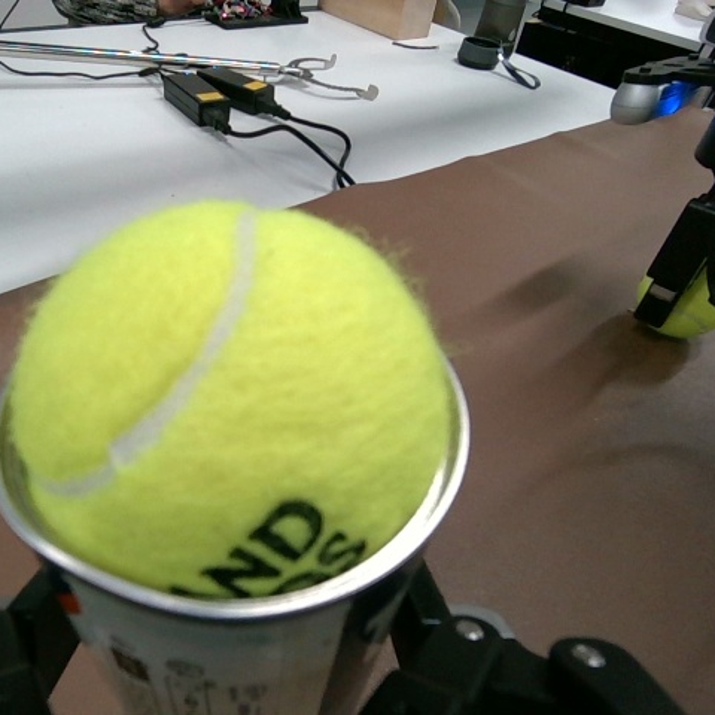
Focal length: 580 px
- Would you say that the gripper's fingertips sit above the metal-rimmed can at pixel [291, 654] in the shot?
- yes
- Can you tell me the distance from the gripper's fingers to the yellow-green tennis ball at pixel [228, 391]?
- approx. 10.3 cm
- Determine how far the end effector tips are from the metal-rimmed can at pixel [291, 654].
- approx. 7.2 cm
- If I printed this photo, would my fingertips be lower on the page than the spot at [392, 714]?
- no
